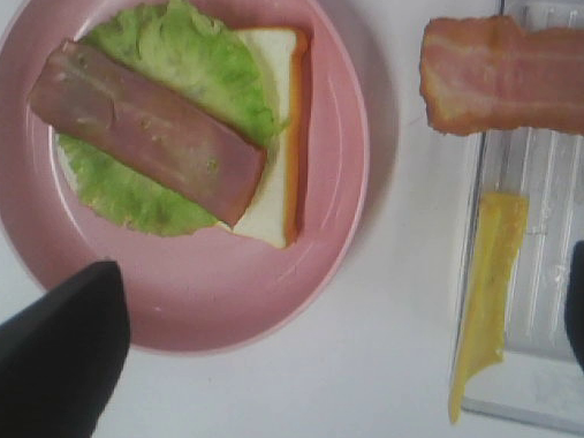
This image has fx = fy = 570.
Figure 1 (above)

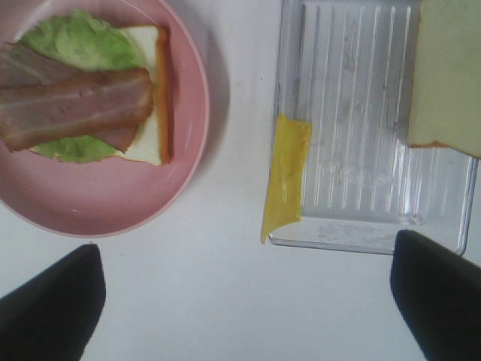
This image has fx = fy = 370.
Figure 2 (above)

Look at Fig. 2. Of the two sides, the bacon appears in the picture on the left.
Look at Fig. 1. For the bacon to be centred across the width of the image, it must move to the left.
